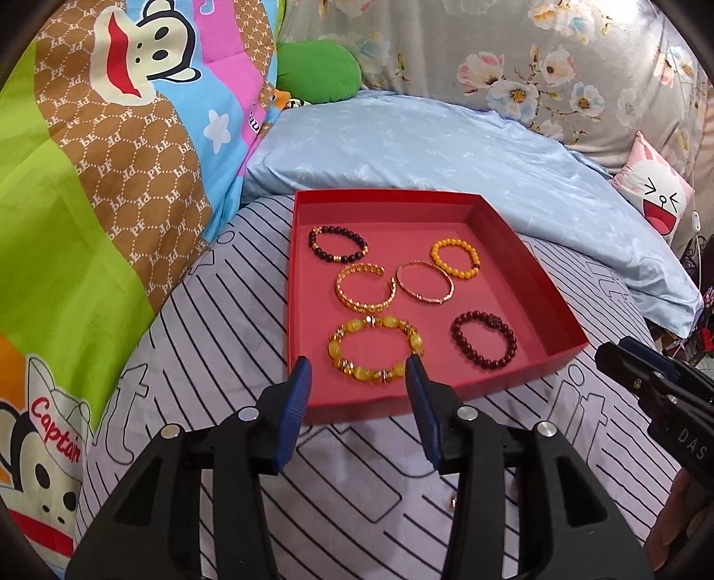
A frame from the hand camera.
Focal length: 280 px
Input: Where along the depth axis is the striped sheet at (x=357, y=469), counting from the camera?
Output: 6.1 in
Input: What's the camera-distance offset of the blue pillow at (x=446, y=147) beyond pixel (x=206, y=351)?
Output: 11.4 in
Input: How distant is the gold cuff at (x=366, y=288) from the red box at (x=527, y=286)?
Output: 6.8 in
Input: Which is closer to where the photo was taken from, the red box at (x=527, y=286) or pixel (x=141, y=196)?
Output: pixel (x=141, y=196)
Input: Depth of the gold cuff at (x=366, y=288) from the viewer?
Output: 10.4 in
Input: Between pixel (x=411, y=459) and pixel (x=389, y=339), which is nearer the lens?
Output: pixel (x=411, y=459)
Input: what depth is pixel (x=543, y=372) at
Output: 7.4 in
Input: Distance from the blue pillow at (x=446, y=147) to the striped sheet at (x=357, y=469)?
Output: 22.3 in
